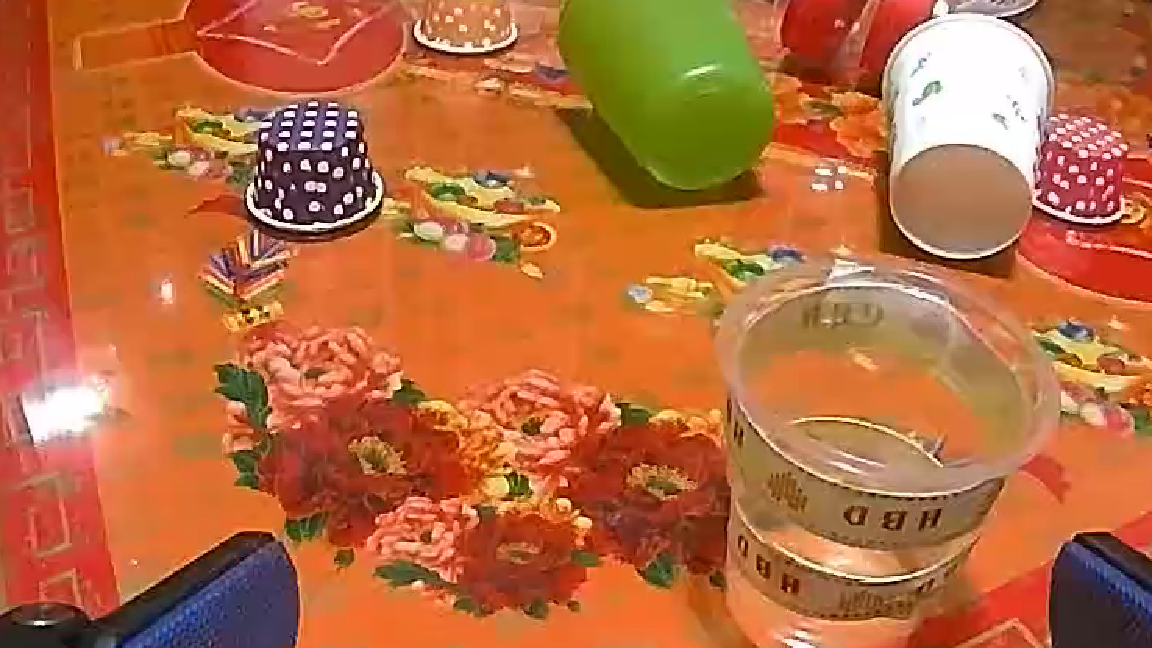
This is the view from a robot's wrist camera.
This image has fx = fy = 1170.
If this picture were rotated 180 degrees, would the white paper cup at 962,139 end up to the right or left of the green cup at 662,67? left
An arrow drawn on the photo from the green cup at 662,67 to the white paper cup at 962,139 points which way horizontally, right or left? right
